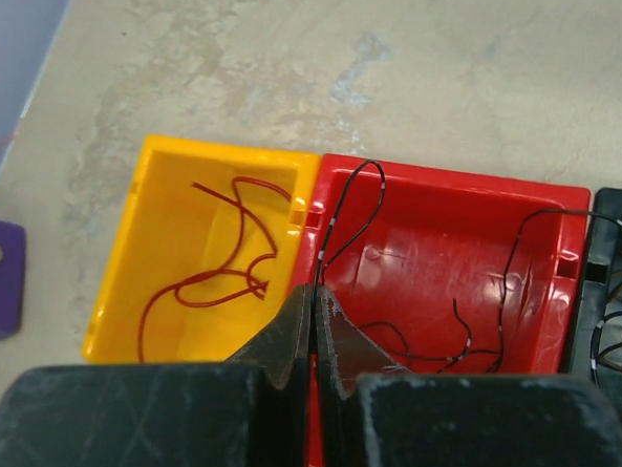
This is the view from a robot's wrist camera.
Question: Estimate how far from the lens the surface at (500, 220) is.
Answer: Its depth is about 20.0cm.

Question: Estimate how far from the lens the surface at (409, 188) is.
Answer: Its depth is about 19.6cm.

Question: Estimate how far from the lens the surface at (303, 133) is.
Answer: Its depth is about 30.8cm.

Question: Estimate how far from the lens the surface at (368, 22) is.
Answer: Its depth is about 30.7cm.

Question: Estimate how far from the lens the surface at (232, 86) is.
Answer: Its depth is about 34.3cm.

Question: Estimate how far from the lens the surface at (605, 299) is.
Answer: Its depth is about 15.3cm.

